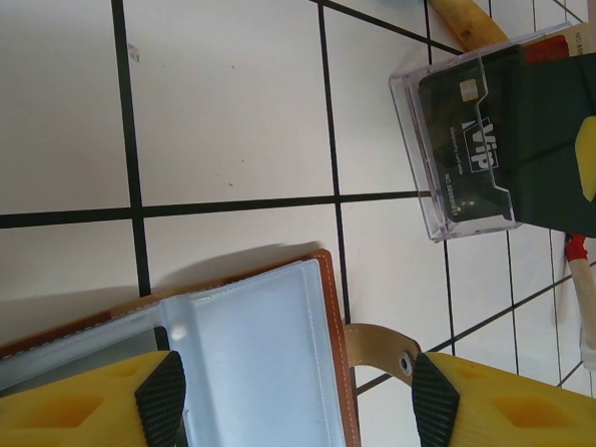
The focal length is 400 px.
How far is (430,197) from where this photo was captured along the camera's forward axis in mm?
253

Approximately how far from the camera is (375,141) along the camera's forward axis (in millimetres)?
222

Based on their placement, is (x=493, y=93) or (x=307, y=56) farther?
(x=493, y=93)

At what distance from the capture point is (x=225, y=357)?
144 mm

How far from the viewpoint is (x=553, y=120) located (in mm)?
205

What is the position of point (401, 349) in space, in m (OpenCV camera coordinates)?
(0.046, 0.056, 0.177)

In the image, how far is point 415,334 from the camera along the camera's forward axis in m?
0.240

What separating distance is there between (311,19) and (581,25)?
0.579ft

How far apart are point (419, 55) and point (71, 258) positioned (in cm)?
23.1

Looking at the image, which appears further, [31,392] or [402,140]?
[402,140]

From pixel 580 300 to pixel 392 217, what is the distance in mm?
292

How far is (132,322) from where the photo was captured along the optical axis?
129mm

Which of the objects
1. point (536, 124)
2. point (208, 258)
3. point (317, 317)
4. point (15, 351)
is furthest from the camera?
point (536, 124)

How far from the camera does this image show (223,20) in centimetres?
16.2

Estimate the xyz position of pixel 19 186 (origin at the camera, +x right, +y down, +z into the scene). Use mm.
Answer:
(-82, -11, 114)

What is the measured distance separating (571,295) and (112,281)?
47.0 cm

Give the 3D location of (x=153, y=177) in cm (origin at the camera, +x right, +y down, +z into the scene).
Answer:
(-5.1, -1.6, 14.1)

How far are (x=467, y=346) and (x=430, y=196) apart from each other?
0.113m

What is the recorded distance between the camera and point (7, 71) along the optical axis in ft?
0.373

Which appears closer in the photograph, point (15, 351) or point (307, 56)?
point (15, 351)

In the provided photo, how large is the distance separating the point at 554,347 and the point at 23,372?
0.442 m

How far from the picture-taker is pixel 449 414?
74 millimetres

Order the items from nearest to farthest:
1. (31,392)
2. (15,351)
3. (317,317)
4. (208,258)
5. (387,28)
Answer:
(31,392), (15,351), (208,258), (317,317), (387,28)
